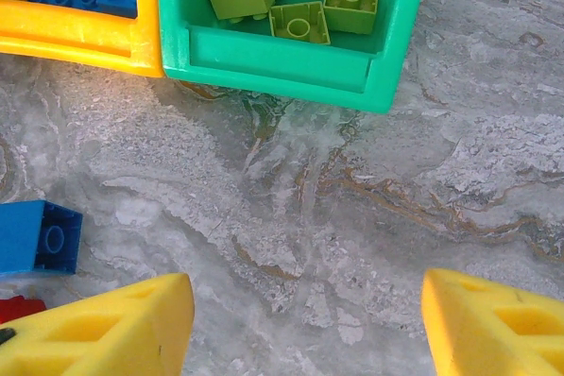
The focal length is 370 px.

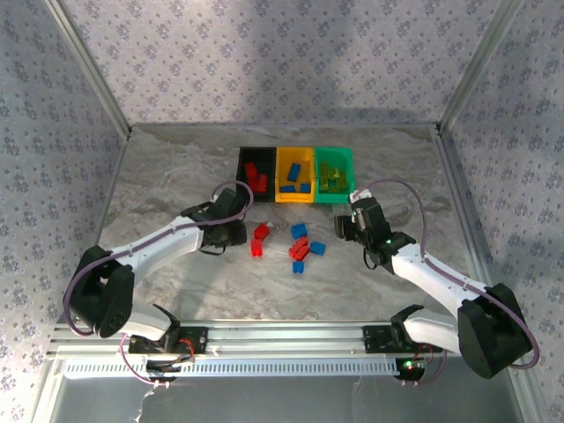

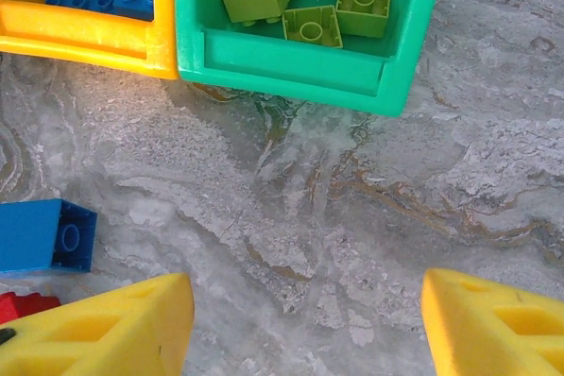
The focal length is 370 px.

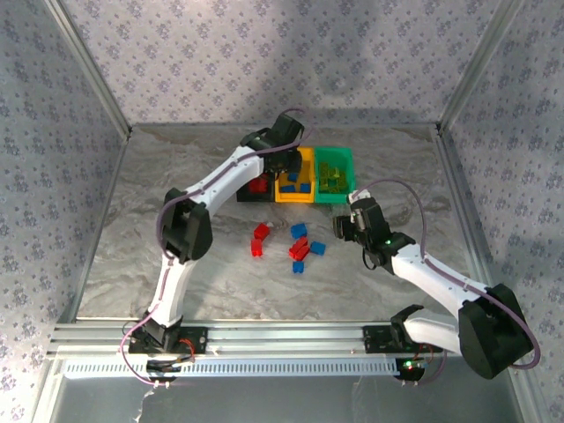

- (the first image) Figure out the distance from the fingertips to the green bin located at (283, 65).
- About 12.1 cm
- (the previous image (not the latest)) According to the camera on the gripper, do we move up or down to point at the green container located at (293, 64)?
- Up
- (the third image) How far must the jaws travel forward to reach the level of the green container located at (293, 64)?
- About 11.8 cm
